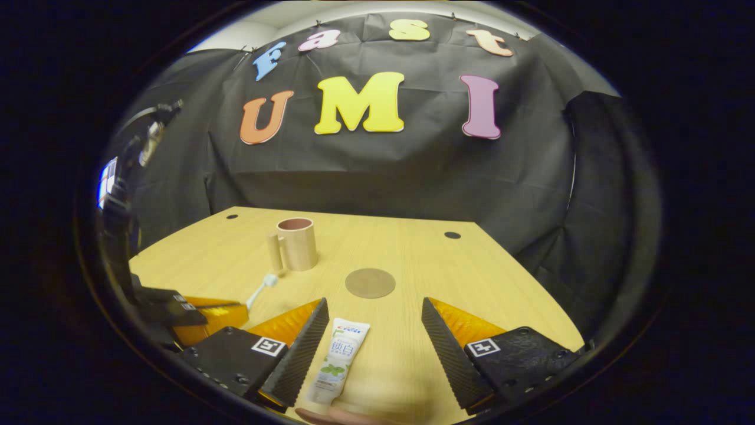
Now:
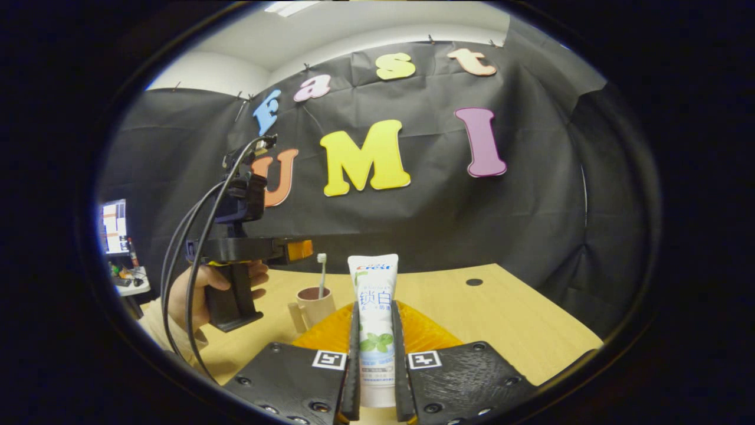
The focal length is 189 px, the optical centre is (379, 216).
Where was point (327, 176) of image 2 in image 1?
[320, 115]
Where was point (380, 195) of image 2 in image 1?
[371, 137]
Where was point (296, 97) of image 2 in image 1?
[301, 47]
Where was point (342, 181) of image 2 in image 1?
[334, 121]
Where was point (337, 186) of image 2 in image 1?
[328, 125]
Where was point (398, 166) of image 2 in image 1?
[393, 112]
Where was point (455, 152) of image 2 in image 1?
[453, 110]
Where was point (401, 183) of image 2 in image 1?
[394, 128]
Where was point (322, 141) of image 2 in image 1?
[320, 84]
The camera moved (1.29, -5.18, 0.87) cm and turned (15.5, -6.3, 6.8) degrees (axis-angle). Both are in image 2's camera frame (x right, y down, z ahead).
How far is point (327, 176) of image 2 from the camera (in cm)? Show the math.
Same point in image 1: (320, 115)
Lens distortion: too large to triangulate
Estimated depth: about 79.1 cm
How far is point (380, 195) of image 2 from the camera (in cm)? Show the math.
Same point in image 1: (371, 137)
Lens distortion: too large to triangulate
Estimated depth: about 72.2 cm
